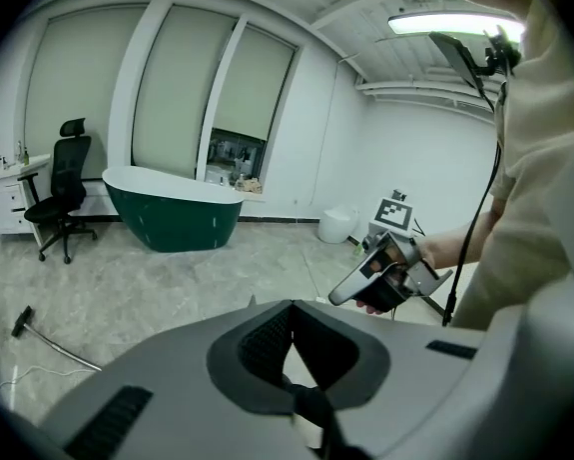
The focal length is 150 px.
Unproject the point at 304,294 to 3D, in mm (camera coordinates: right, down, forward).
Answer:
(157, 566, 1264)

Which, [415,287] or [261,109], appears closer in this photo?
[415,287]

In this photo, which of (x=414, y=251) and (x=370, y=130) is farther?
(x=370, y=130)

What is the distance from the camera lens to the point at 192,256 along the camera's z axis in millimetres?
1249

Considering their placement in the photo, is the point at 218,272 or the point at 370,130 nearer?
the point at 218,272

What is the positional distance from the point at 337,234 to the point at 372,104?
2382mm

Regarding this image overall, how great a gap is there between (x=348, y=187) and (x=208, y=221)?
2293 mm

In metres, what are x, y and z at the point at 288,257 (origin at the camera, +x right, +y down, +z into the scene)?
(0.022, 0.310, 1.684)

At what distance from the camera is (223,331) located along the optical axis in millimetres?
70

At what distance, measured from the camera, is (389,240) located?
0.626ft

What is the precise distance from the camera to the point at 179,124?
1254 mm

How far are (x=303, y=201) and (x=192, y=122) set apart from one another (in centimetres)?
190.1

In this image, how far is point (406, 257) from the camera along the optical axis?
6.63 inches

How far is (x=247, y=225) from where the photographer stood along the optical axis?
2044 millimetres

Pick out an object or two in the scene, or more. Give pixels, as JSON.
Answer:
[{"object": "black office chair", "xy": [62, 188]}]

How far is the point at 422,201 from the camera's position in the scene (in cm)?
159.4

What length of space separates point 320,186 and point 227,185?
1484 mm

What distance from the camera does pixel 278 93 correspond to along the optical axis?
156.5cm
